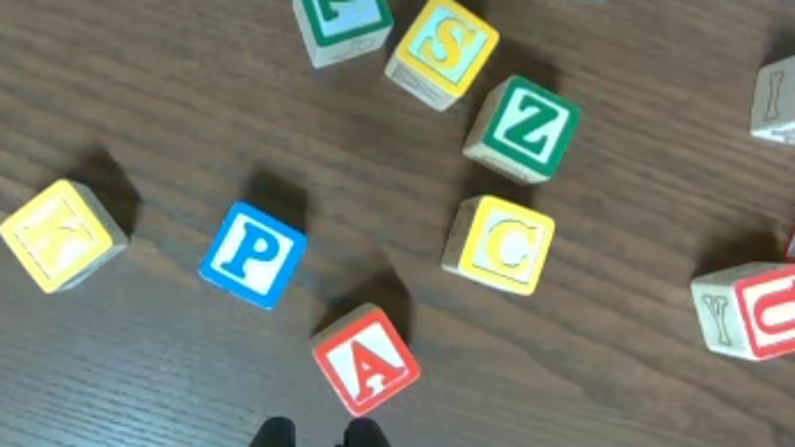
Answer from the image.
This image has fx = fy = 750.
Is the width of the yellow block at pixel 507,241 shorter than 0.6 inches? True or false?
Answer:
false
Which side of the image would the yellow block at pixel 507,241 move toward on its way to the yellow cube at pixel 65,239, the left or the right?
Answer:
left
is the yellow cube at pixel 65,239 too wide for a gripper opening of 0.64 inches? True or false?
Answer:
true
